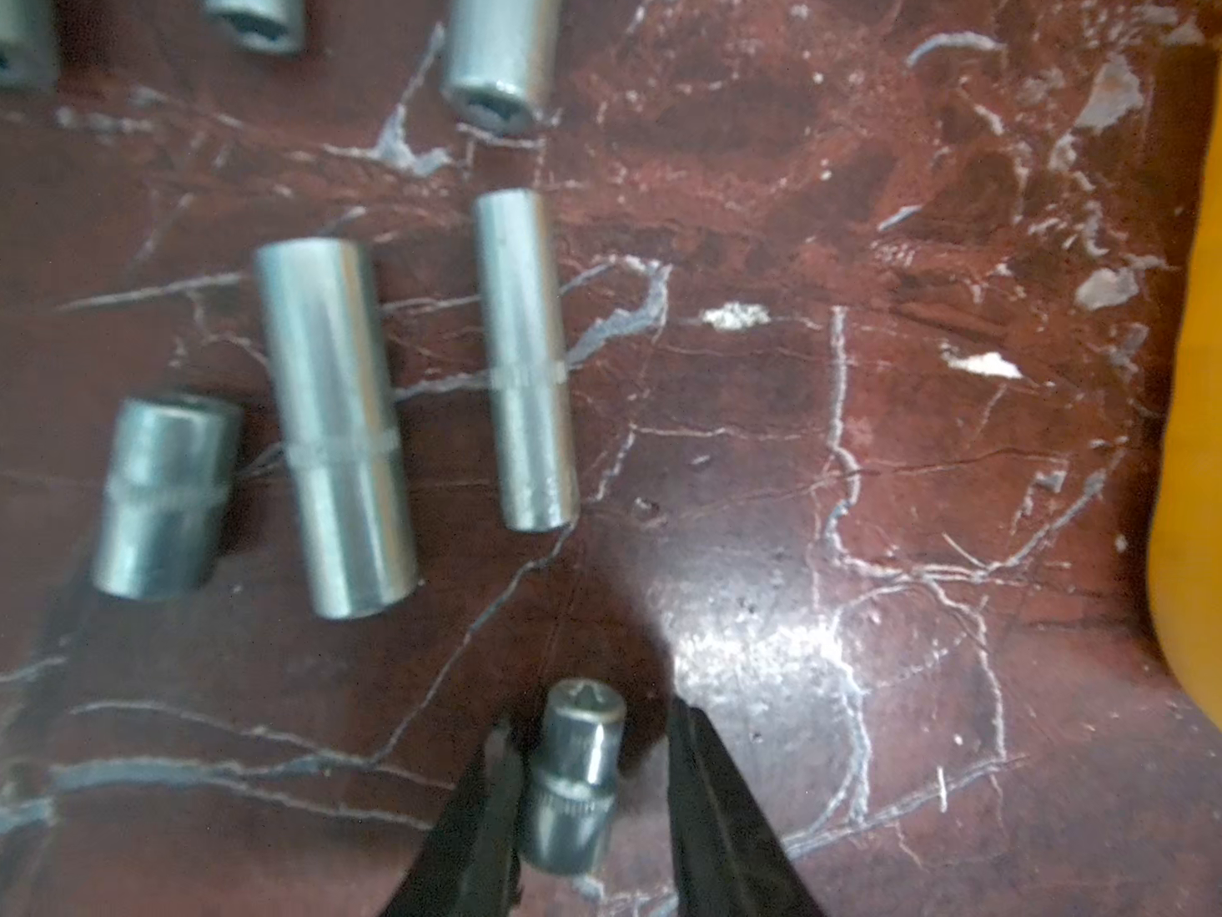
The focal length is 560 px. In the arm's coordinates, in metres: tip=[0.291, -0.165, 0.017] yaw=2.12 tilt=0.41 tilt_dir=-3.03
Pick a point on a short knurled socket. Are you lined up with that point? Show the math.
Short knurled socket: pixel (574, 782)
Where the gripper would land: (597, 731)
Error right in the image ~ -0.005 m
Error up in the image ~ -0.004 m
Image right, in the arm's axes = (cos(yaw), sin(yaw)) = (cos(2.12), sin(2.12)) = (-0.522, 0.853)
Image up, in the arm's axes = (-sin(yaw), cos(yaw)) = (-0.853, -0.522)
Move = error right * image right + error up * image up = -0.005 * (-0.522, 0.853) + (-0.004) * (-0.853, -0.522) = (0.006, -0.002) m
New position = tip + move = (0.291, -0.165) + (0.006, -0.002) = (0.297, -0.167) m
Length of the move = sqrt(0.006**2 + (-0.002)**2) = 0.006 m
Lined up (within 0.02 m)? 0.006 < 0.02, so yes
